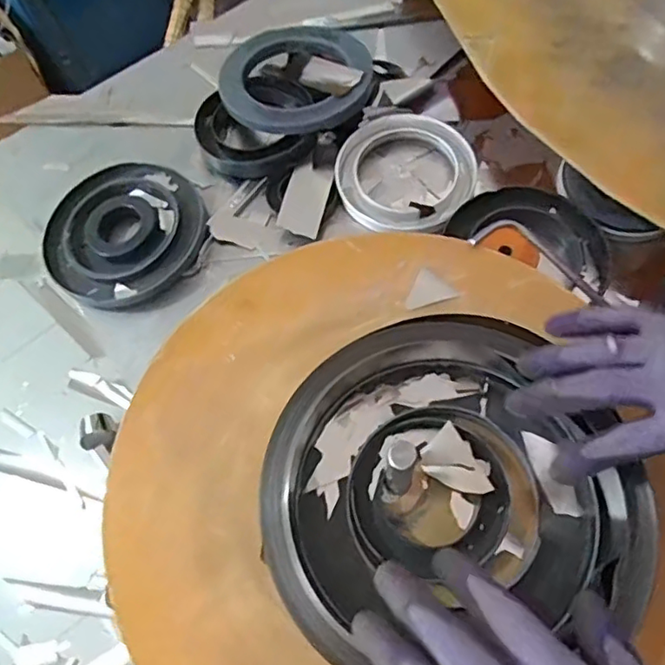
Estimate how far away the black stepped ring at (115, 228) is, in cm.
57.5
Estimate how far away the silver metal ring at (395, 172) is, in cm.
58.0
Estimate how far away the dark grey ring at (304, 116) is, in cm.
61.1
